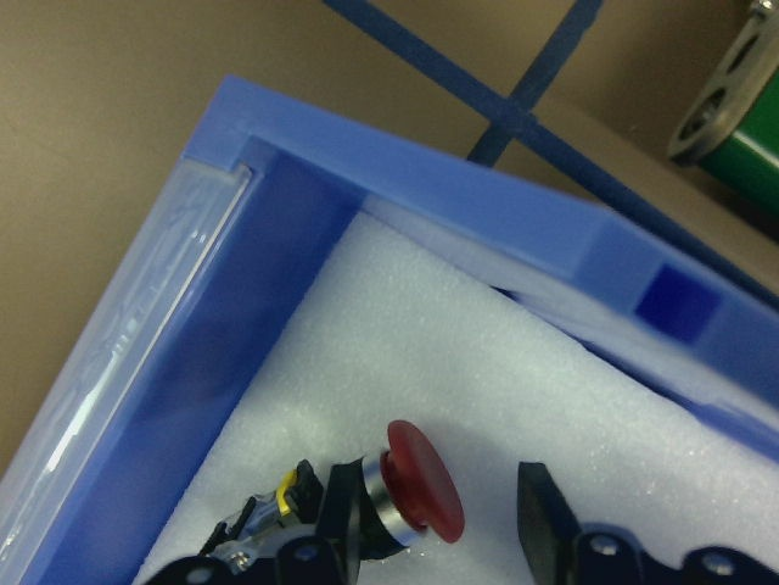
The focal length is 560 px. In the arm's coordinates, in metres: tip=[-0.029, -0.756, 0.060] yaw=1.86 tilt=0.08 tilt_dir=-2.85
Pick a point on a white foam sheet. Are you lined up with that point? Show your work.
White foam sheet: at (396, 335)
Where the gripper would land: (436, 496)
Error right in the picture ≈ -0.010 m
Error up in the picture ≈ 0.043 m
Picture right, in the arm's axes = (cos(yaw), sin(yaw)) = (cos(1.86), sin(1.86)) = (-0.285, 0.958)
Picture up, in the arm's axes = (-sin(yaw), cos(yaw)) = (-0.958, -0.285)
Move = error right × picture right + error up × picture up = -0.010 × (-0.285, 0.958) + 0.043 × (-0.958, -0.285) = (-0.038, -0.022) m
Target = tip + move = (-0.029, -0.756) + (-0.038, -0.022) = (-0.067, -0.778) m
Distance to move = √((-0.038)² + (-0.022)²) = 0.044 m
Lined up (within 0.02 m)? 0.044 ≥ 0.02, so no
